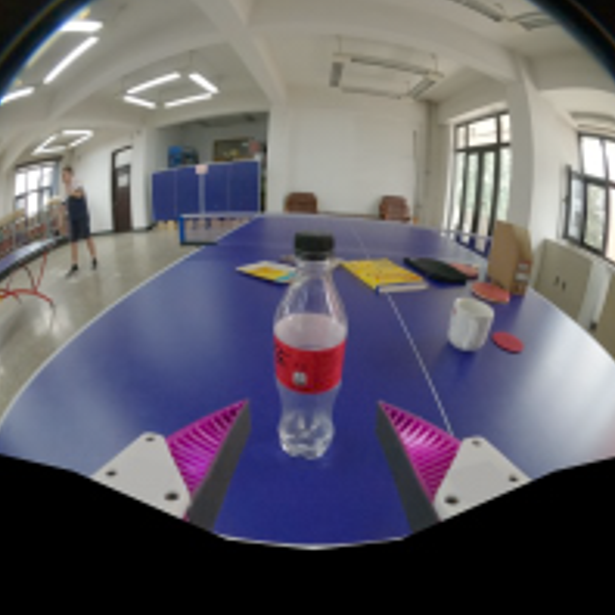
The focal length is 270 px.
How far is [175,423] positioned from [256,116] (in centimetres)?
872.1

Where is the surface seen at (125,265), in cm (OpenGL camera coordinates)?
(-299.6, 67.5, -369.5)

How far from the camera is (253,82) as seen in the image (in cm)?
441.5

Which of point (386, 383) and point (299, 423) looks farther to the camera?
point (386, 383)

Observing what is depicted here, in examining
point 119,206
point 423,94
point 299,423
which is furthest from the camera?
point 119,206

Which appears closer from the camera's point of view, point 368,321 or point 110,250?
point 368,321

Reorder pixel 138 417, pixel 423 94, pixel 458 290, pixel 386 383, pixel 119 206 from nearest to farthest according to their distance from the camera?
1. pixel 138 417
2. pixel 386 383
3. pixel 458 290
4. pixel 423 94
5. pixel 119 206

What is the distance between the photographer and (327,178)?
5846 millimetres

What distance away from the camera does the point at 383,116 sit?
507.1cm

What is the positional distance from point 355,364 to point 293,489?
0.813ft

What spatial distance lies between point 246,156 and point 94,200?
17.718 ft

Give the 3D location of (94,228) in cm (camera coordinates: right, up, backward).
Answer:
(-711.8, 258.8, -659.0)

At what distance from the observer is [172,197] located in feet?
19.721

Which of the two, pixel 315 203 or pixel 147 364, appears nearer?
pixel 147 364

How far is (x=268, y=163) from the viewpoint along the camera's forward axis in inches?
215.12

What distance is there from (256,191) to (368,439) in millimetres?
6299

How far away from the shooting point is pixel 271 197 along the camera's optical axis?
580.2 cm

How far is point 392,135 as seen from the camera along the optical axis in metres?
5.273

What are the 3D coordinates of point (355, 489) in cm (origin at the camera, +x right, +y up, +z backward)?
(4.9, -19.2, -23.6)

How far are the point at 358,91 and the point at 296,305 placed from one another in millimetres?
5949

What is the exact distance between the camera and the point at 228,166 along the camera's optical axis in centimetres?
556.6

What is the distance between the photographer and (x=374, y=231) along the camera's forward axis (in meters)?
1.775

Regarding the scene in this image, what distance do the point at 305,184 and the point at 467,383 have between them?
248.89 inches
